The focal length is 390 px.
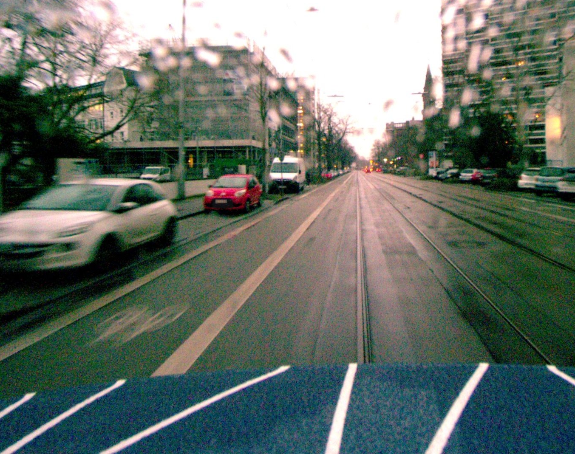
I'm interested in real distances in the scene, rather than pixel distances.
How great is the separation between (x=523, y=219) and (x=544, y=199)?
7.96m

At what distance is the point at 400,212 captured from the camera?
13.7 metres

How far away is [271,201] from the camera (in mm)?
20072

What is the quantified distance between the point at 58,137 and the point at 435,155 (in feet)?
156

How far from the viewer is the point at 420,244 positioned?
8104 mm

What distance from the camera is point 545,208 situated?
1374 cm

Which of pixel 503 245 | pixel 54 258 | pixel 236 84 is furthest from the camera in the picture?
pixel 236 84

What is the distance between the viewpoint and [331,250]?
26.6ft

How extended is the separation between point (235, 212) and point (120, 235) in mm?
7482

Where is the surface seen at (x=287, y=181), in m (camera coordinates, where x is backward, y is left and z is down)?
(-25.13, -0.20, -2.97)

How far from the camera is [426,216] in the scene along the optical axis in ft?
40.8

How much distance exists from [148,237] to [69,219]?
161 cm

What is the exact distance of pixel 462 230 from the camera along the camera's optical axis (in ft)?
31.4

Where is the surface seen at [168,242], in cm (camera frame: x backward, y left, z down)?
(-915, 246, 27)

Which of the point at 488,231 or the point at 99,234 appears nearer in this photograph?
the point at 99,234

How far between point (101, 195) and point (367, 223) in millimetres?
6838

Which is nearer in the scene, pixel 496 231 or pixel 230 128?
pixel 496 231

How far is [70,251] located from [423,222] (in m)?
8.63

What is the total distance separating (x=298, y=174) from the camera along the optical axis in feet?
84.5

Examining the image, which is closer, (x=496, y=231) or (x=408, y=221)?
(x=496, y=231)

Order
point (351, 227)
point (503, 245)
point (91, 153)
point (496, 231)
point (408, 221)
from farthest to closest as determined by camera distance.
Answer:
point (91, 153) > point (408, 221) > point (351, 227) > point (496, 231) > point (503, 245)

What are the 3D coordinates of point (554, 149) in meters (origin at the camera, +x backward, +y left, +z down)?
(-43.85, -34.44, -9.64)

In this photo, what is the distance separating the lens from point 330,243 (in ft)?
28.9
